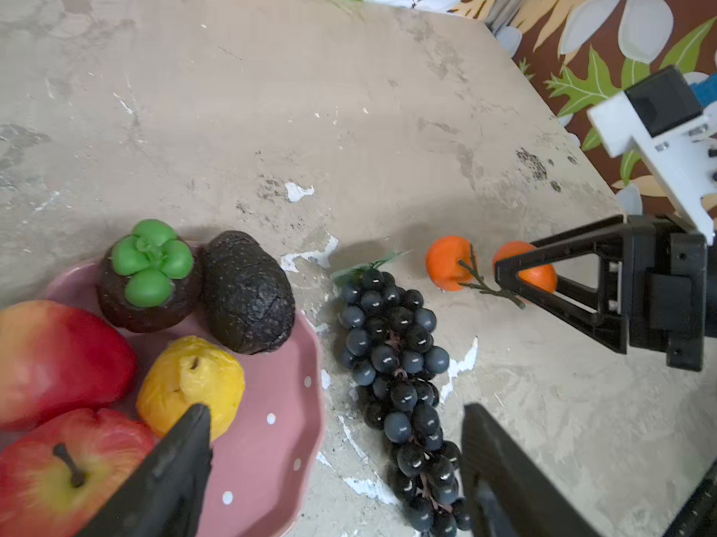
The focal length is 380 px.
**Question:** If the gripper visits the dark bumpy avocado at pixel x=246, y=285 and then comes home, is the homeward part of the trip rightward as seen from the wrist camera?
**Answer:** yes

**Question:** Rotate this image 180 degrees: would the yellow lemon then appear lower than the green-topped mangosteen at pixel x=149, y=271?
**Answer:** no

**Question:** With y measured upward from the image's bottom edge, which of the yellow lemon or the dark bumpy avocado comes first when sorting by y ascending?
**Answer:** the yellow lemon

